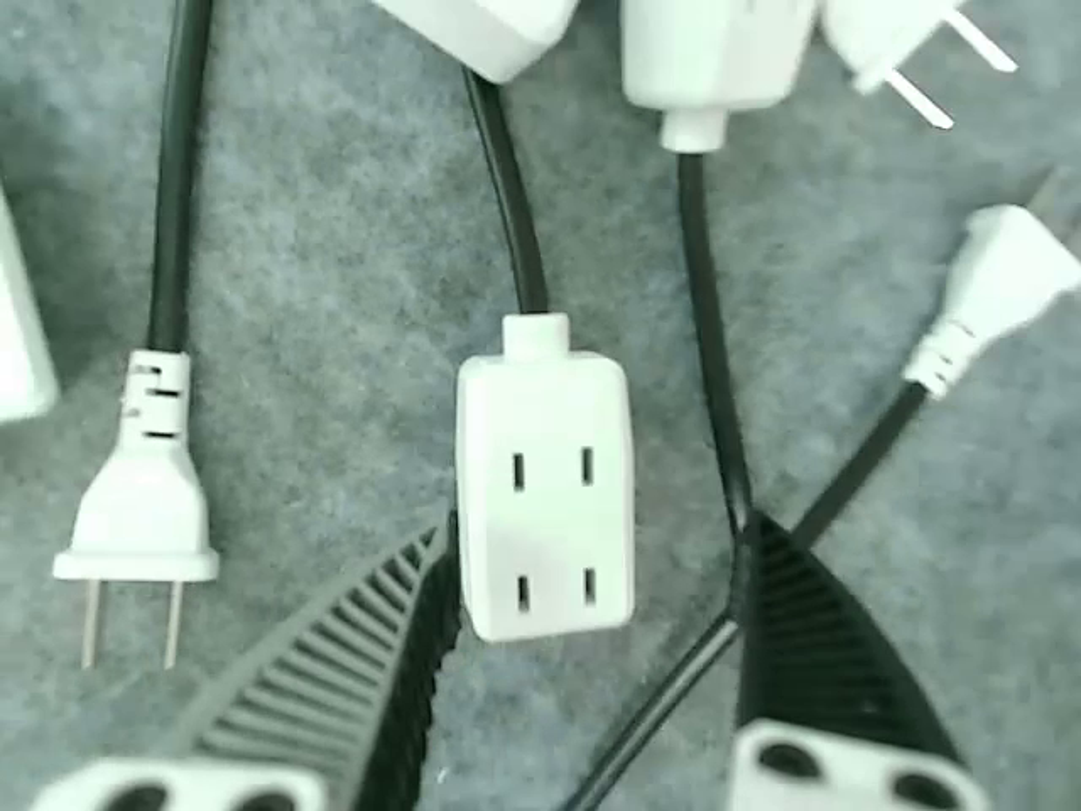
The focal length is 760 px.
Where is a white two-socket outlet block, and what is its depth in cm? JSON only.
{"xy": [544, 499], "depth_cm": 13.3}
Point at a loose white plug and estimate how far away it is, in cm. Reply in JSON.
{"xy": [144, 516], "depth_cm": 12.7}
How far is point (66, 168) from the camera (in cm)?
12.6
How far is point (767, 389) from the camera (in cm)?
16.0
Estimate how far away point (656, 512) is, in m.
0.16
